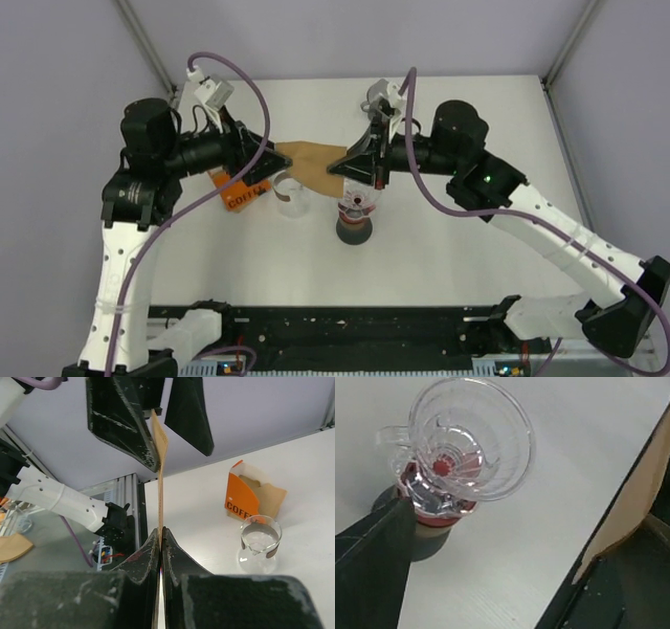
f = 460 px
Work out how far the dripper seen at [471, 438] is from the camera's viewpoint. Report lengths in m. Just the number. 0.40
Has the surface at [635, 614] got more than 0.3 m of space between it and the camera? no
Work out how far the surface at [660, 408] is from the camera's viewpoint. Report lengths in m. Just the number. 0.77
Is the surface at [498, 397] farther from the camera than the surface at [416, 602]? no
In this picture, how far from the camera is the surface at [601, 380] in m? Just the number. 0.74
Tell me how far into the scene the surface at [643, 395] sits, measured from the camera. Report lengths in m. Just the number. 0.77
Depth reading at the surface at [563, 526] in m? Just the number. 0.61
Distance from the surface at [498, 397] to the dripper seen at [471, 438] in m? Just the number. 0.05
